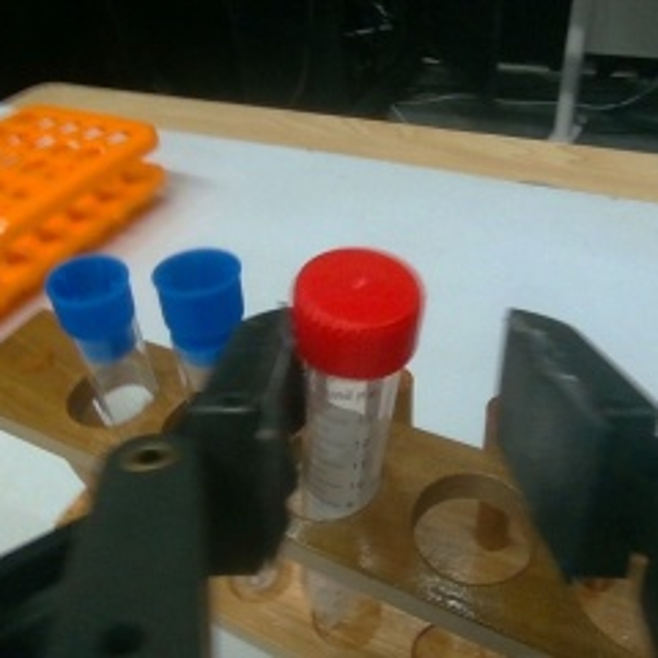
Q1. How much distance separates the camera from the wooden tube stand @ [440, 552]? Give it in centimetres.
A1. I'd estimate 11.1 cm.

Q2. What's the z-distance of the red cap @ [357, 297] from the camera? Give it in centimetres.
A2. Maybe 7.6 cm.

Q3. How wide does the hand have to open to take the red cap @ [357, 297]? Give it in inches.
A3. Looks like 0.6 in.

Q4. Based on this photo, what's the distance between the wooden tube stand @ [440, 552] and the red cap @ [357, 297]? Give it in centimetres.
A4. The distance is about 6.0 cm.

